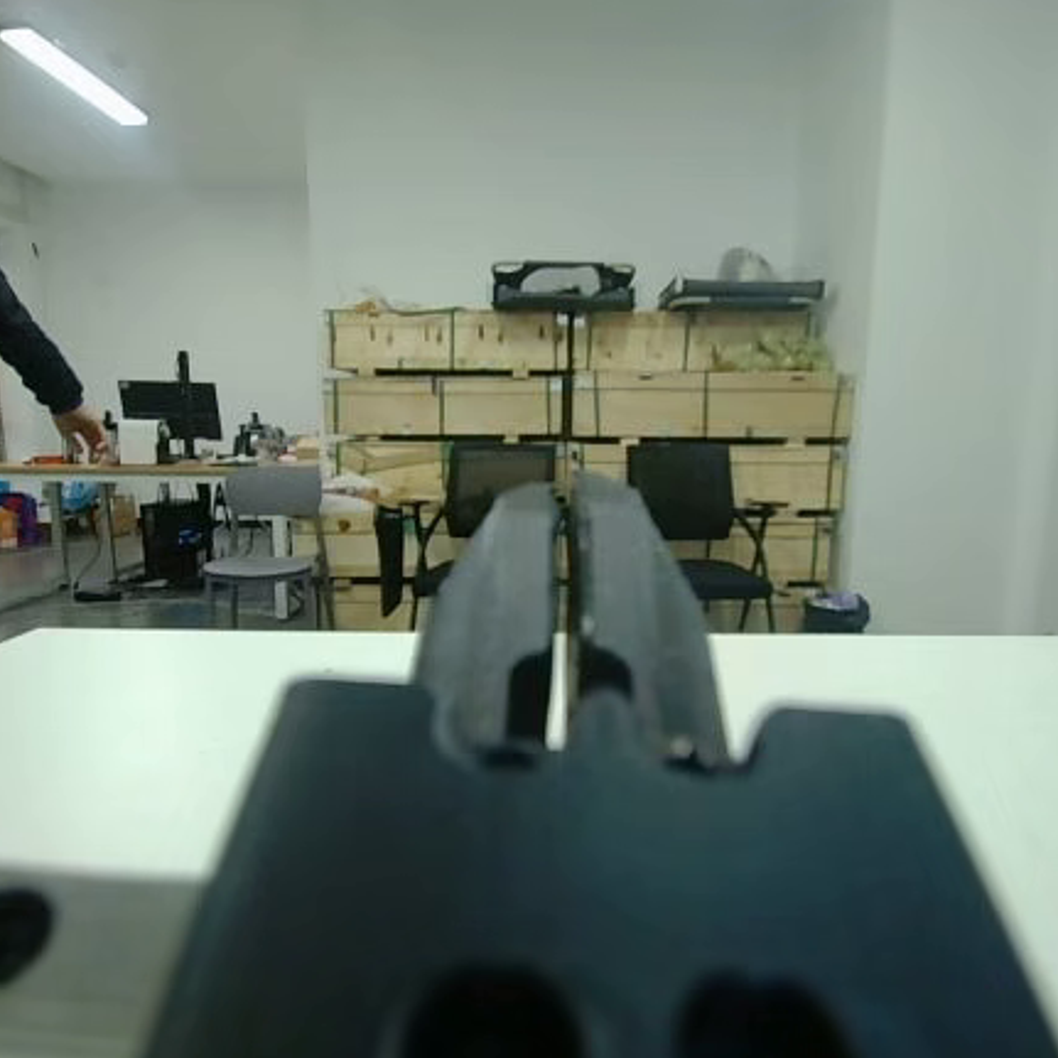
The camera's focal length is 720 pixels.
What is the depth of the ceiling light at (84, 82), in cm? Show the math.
Physical span ~ 81.8 cm
Opposite edges: (6, 27), (142, 124)
Apparent span = sqrt((142 - 6)**2 + (124 - 27)**2) = 167 px
Depth = focal length * physical span / apparent span = 720 * 81.8 / 167 = 352.7 cm
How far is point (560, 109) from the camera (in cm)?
298.6
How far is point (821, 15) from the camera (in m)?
2.786
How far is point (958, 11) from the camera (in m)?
2.270
